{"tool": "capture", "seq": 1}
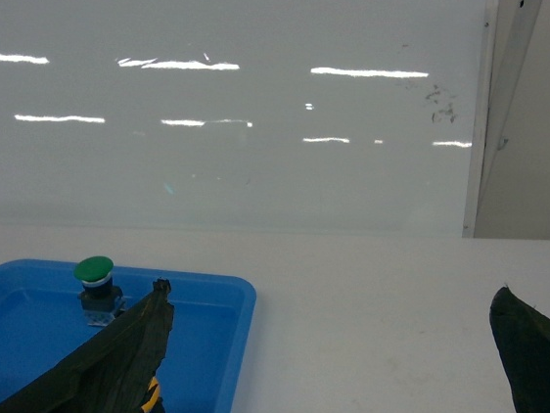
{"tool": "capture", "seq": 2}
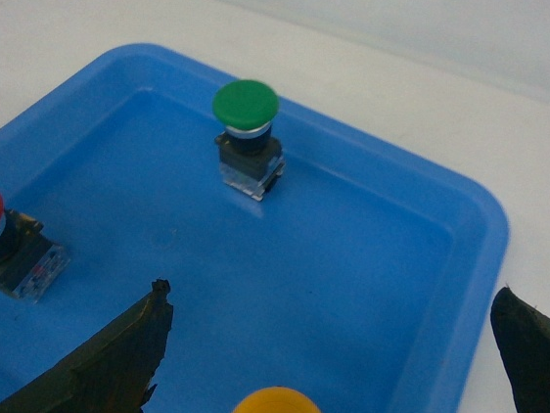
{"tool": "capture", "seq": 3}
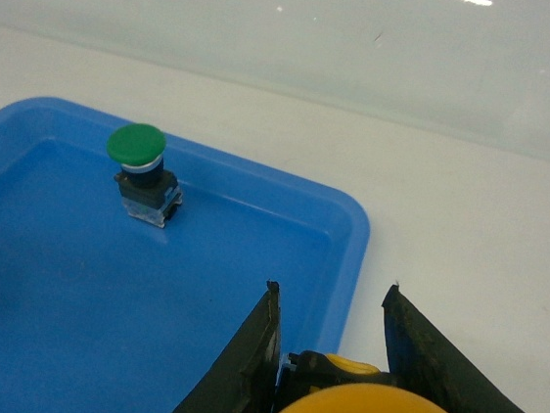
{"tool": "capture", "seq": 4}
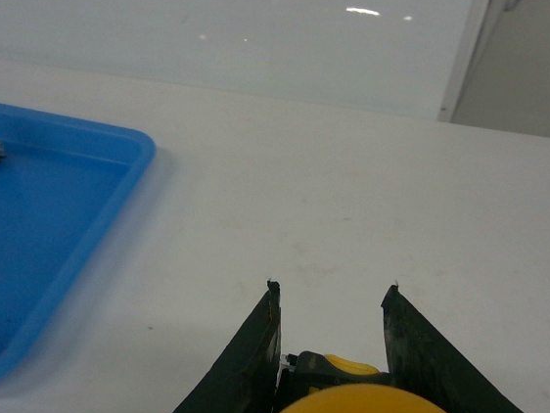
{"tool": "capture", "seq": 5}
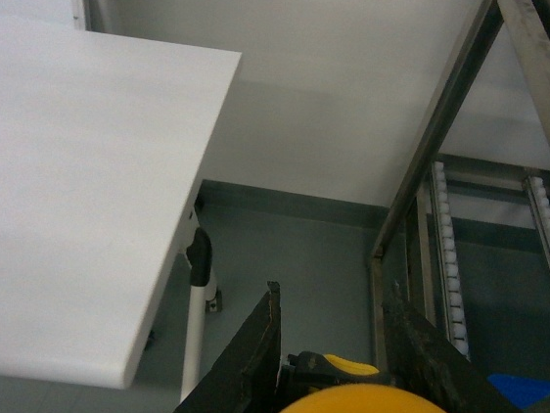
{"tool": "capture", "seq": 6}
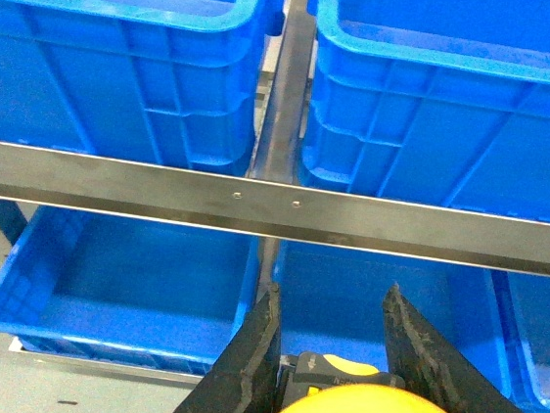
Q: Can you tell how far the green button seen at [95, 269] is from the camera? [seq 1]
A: 0.408 m
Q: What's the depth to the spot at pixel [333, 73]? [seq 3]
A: 0.438 m
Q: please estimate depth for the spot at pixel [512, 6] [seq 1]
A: 0.570 m
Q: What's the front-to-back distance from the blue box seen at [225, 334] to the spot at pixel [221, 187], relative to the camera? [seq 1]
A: 0.201 m
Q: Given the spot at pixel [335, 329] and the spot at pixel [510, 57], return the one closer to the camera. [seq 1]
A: The spot at pixel [335, 329]
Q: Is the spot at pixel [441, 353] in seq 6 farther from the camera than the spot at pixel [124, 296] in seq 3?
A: No
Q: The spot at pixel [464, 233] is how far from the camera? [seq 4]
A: 0.385 m
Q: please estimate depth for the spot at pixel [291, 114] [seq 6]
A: 0.417 m
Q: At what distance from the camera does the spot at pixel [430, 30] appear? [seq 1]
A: 0.575 m
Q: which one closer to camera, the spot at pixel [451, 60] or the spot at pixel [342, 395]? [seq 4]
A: The spot at pixel [342, 395]
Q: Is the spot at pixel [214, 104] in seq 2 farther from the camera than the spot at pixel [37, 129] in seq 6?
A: No
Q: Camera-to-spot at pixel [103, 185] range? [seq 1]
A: 0.638 m
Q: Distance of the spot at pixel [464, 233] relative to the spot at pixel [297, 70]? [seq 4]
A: 0.302 m
